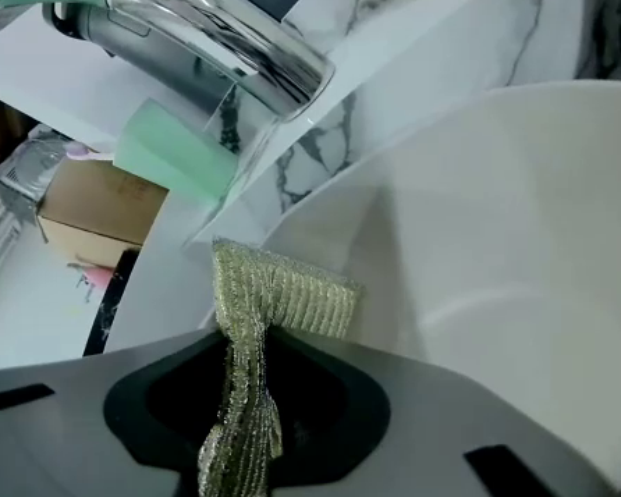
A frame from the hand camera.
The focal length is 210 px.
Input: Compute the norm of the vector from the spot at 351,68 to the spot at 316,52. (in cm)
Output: 2.9 cm
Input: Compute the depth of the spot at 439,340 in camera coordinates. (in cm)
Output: 11.9 cm
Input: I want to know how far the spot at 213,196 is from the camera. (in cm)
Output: 16.2 cm
